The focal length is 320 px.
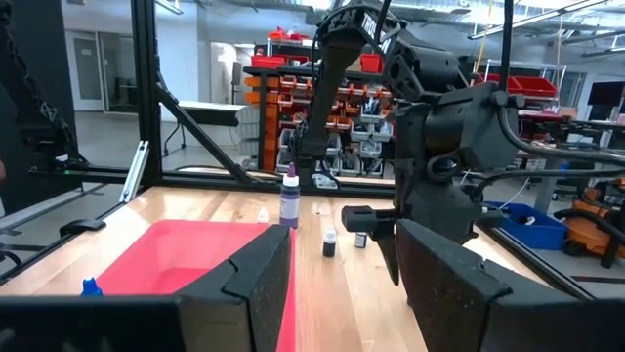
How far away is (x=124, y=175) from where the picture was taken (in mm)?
732

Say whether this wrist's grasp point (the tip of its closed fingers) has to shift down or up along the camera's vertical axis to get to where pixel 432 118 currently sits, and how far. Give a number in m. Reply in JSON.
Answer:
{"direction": "up", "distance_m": 0.076}

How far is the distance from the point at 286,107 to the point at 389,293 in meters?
1.982

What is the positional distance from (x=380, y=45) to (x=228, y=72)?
14.689 ft

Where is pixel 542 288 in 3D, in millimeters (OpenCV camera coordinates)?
(45, 22, 61)

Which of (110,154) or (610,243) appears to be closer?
(610,243)

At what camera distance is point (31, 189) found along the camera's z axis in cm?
200.1

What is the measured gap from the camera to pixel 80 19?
3.708 metres

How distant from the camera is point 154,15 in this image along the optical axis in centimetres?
63.6

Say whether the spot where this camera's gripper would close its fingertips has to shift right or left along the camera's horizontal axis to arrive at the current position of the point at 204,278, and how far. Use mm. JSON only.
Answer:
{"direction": "left", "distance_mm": 32}

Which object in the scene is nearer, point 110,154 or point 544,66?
point 110,154

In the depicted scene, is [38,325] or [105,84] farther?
[105,84]

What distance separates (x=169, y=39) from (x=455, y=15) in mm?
3858

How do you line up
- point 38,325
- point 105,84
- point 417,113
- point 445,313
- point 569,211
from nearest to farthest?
point 38,325, point 445,313, point 417,113, point 569,211, point 105,84

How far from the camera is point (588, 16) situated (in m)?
3.958

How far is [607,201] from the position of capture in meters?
2.107

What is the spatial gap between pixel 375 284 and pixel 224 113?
87.19 inches

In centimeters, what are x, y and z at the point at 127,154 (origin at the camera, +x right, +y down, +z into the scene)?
(-177.6, -21.9, 303.7)

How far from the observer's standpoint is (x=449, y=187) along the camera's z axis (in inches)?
12.63

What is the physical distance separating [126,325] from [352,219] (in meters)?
0.323

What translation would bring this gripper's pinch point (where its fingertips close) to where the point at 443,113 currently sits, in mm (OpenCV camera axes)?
(117, -79, 196)

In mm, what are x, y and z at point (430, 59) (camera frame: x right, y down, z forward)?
(128, -127, 340)

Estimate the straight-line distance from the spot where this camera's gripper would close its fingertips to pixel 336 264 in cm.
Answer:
38.7

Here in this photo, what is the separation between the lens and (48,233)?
1860 mm

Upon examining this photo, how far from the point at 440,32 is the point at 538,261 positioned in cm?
451.2

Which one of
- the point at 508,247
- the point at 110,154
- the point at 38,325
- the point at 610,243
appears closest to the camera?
the point at 38,325

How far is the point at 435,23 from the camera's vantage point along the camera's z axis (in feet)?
13.759
